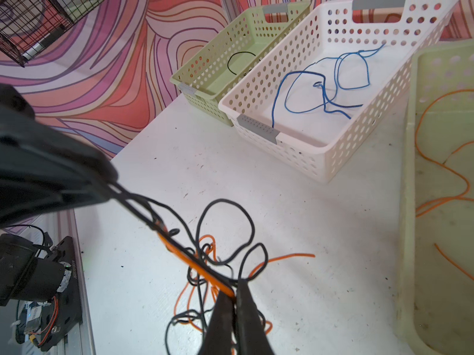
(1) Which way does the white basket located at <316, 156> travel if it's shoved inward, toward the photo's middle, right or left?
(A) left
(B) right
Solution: (A) left
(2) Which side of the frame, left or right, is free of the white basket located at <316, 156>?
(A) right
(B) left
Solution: (B) left
